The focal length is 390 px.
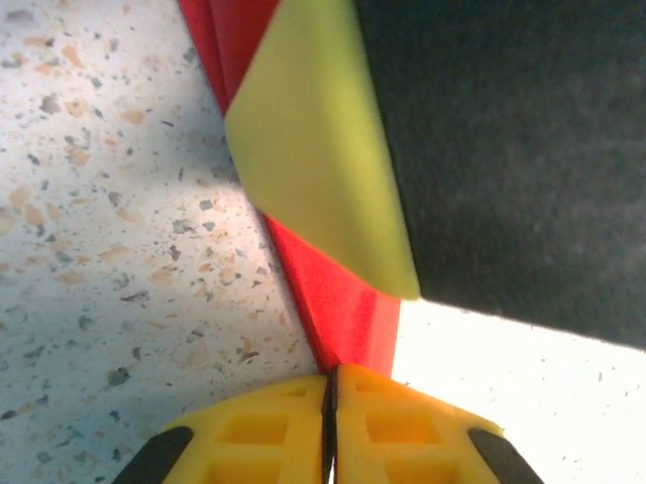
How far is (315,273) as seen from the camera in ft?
0.267

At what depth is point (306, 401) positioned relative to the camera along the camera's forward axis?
2.79 inches

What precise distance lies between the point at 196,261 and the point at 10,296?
0.030 m

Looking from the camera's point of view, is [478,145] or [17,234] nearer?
[478,145]

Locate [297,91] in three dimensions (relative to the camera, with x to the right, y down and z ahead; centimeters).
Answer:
(-0.3, -1.6, 4.1)

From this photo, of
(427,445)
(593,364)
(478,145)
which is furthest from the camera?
(593,364)

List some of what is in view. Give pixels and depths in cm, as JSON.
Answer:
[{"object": "creased sheet", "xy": [348, 303], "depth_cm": 8.6}]

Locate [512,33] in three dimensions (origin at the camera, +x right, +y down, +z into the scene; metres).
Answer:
(0.014, -0.015, 0.028)

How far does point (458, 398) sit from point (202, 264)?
82 mm

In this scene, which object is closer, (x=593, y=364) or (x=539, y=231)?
(x=539, y=231)

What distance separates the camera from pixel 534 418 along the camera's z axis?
0.418 ft

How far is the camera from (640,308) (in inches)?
1.19

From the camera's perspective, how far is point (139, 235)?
0.229 feet

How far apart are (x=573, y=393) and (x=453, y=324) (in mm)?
66

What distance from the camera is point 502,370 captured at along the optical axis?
0.116 metres

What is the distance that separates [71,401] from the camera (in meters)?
0.070

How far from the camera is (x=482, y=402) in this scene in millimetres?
116
